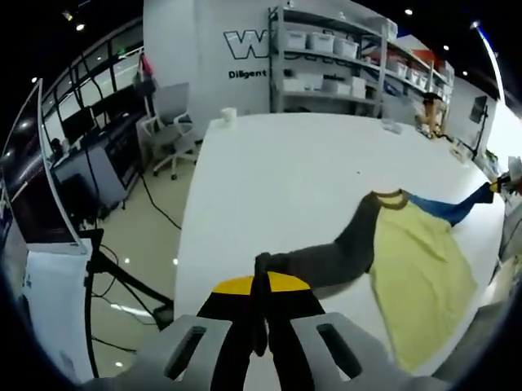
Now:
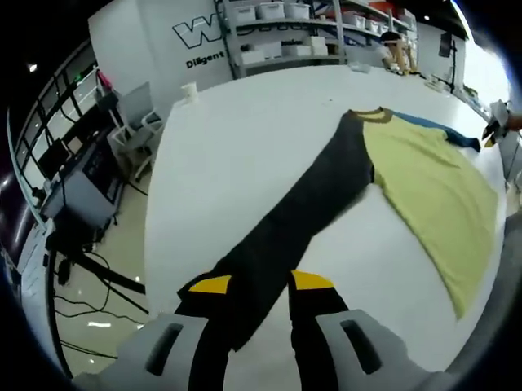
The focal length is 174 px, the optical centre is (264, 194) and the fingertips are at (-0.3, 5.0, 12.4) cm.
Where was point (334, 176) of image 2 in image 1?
[337, 260]
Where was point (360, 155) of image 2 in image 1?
[367, 245]
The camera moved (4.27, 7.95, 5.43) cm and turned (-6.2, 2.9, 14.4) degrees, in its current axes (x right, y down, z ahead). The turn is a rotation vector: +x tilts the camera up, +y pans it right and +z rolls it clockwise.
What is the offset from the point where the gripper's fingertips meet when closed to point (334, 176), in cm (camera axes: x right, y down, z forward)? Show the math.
In image 1: (337, 260)
Lens distortion: too large to triangulate
Estimated depth ≈ 21.9 cm
Right of the camera ≈ 9.5 cm
Down from the camera ≈ -2.5 cm
From the fingertips = (right, down, depth) − fingertips = (9.5, -2.5, 21.9) − (-0.3, 5.0, 12.4) = (9.8, -7.5, 9.5) cm
Between the fingers? no
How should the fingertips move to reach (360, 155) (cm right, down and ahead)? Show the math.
In image 1: (367, 245)
Lens distortion: too large to triangulate
Estimated depth ≈ 24.0 cm
Right of the camera ≈ 15.3 cm
Down from the camera ≈ -6.3 cm
From the fingertips = (right, down, depth) − fingertips = (15.3, -6.3, 24.0) − (-0.3, 5.0, 12.4) = (15.6, -11.3, 11.6) cm
Between the fingers? no
